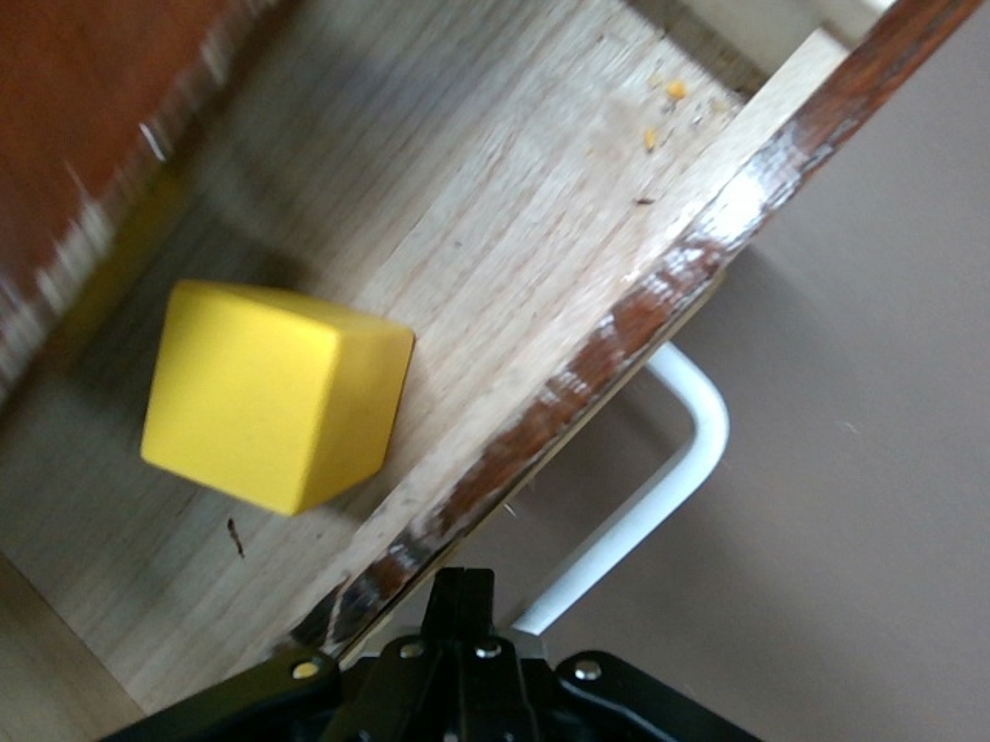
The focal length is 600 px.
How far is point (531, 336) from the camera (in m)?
0.168
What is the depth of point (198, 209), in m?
0.185
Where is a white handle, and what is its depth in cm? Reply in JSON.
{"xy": [709, 436], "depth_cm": 15.4}
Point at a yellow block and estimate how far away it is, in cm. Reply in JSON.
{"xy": [280, 396], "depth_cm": 13.3}
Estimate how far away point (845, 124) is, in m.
0.100
